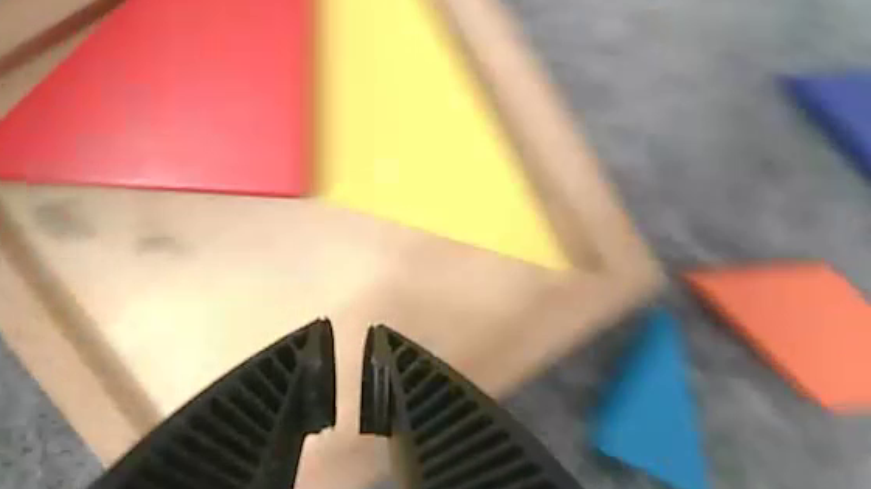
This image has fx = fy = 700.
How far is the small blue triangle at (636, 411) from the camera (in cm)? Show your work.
Real span ~ 2.4 cm
Edges: (589, 420), (696, 402)
Span in the image = sqrt((696 - 589)**2 + (420 - 402)**2) = 109 px
Depth = focal length * real span / span in the image = 700 * 2.4 / 109 = 15.4 cm
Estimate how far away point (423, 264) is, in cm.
15.6
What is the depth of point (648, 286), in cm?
15.7
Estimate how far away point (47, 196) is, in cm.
14.3
